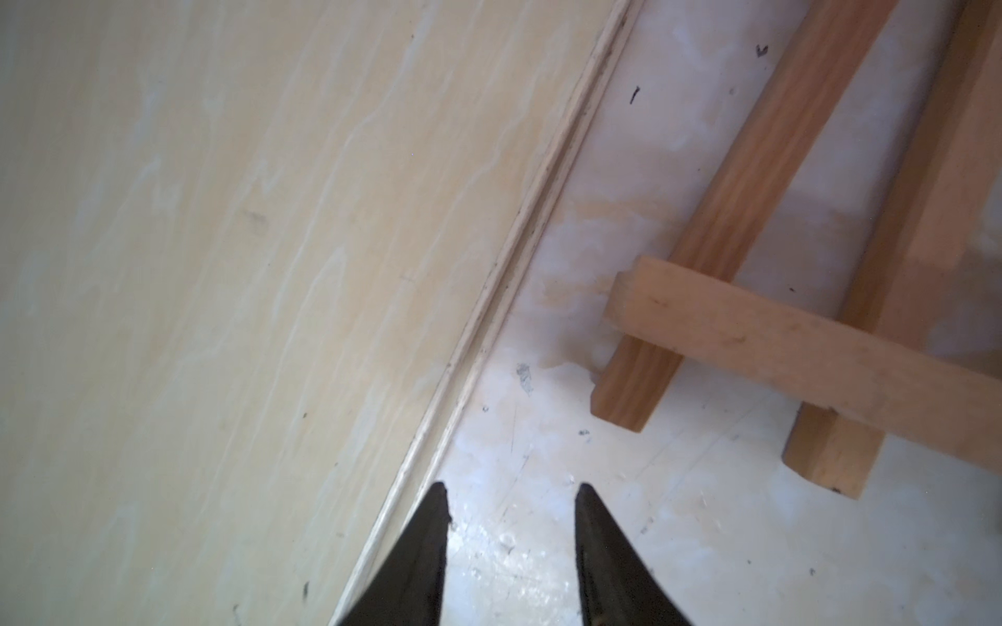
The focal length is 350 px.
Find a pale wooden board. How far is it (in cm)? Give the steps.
Position in the image: (892, 387)
Endpoints: (800, 397), (829, 320)
Span in the image = sqrt((829 - 800)^2 + (397 - 320)^2) = 82 px
Physical span: about 2.0 cm
Distance = focal length * physical span / span in the image = 350 * 2.0 / 82 = 8.5 cm
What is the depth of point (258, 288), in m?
0.146
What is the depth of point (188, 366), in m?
0.149
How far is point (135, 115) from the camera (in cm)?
14.7
